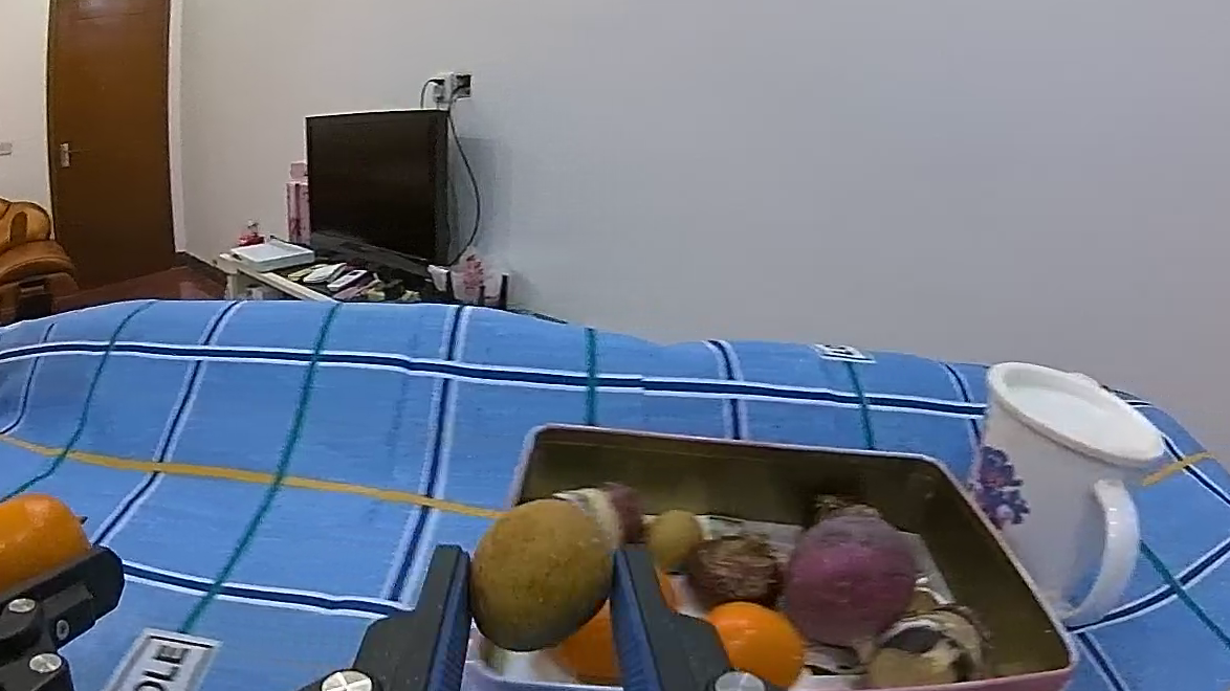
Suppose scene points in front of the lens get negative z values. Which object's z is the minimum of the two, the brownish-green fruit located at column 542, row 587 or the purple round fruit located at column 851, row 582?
the purple round fruit
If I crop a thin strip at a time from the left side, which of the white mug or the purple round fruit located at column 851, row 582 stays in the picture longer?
the white mug
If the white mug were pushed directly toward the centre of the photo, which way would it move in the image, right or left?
left
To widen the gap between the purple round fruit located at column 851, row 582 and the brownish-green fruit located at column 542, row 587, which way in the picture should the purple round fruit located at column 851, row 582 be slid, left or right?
right
